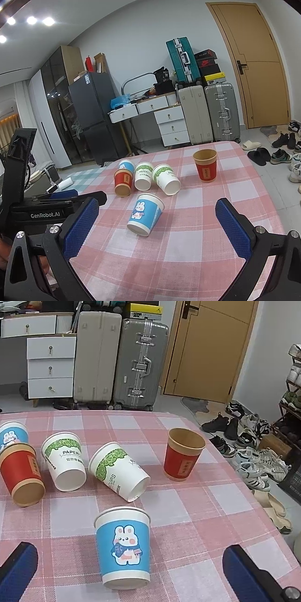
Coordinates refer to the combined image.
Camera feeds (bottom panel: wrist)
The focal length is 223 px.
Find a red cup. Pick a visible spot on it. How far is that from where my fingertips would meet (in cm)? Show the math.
Where the fingertips would meet: pixel (129, 538), depth ≈ 13.1 cm
Red cup: pixel (183, 459), depth ≈ 39.2 cm
Forward = object depth - fingertip depth = 39.2 - 13.1 = 26.1 cm
Right of the fingertips ≈ 9.7 cm
Down from the fingertips ≈ -7.4 cm
Total distance = √(forward² + right² + down²) = √(26.1² + 9.7² + (-7.4)²) = 28.8 cm
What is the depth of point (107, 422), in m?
0.577
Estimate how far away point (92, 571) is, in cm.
26.9
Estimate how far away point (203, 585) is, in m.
0.272
